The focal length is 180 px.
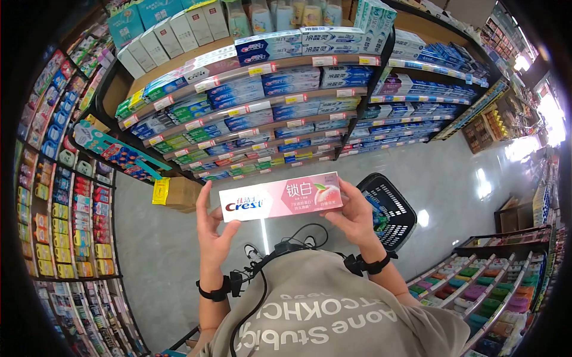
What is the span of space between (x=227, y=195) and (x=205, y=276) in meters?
0.186

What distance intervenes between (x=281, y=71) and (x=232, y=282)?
2.306ft

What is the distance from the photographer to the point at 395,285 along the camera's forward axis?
34.2 centimetres

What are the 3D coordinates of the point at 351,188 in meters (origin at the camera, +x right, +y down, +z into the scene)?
(0.099, 0.010, 0.303)

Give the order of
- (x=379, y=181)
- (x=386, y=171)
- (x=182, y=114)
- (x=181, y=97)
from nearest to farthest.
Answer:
(x=181, y=97), (x=182, y=114), (x=379, y=181), (x=386, y=171)

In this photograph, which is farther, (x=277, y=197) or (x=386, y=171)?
(x=386, y=171)

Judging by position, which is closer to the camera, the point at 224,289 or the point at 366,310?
the point at 366,310

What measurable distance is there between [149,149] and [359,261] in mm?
1125

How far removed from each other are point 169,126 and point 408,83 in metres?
1.234

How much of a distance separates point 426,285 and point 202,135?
1.943 meters

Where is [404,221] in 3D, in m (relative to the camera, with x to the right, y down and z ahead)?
(0.833, 0.298, 1.170)

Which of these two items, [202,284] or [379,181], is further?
[379,181]

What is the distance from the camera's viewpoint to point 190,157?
1.019m

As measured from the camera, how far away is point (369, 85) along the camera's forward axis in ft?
2.378

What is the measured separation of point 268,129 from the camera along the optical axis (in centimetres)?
101.2

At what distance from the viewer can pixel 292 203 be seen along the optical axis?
28.9 centimetres

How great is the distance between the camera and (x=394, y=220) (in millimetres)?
1322

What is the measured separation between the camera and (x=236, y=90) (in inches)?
24.77

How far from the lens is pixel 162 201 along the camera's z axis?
1.113 metres

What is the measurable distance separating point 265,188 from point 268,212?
1.54 inches

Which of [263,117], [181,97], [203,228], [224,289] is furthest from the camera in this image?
[263,117]

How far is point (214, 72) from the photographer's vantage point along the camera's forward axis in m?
0.503

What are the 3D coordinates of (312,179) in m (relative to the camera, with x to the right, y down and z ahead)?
(0.029, -0.003, 0.285)
